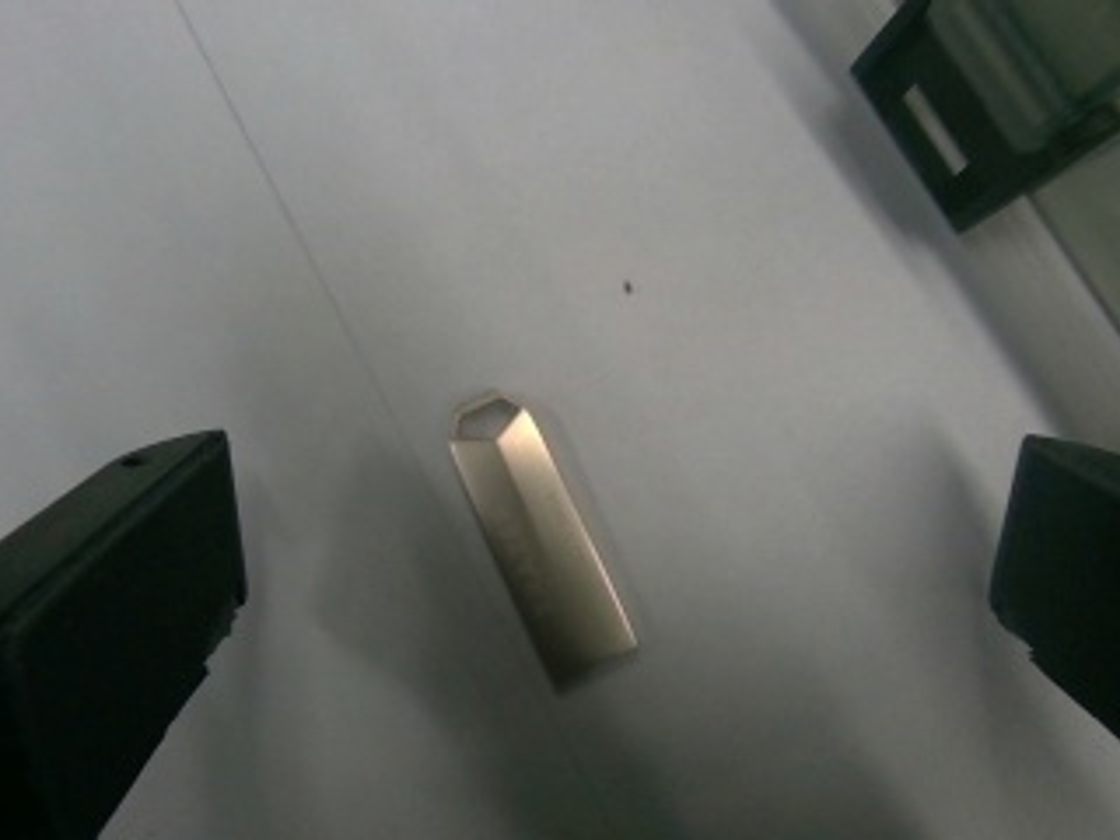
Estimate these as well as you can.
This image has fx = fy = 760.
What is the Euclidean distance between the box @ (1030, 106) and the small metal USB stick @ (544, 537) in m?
The distance is about 0.075 m.

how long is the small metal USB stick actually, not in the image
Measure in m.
Maybe 0.039 m.

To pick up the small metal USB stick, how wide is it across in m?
Somewhere near 0.012 m.

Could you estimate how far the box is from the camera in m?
It's roughly 0.080 m from the lens.

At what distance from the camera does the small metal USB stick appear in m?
Roughly 0.104 m.

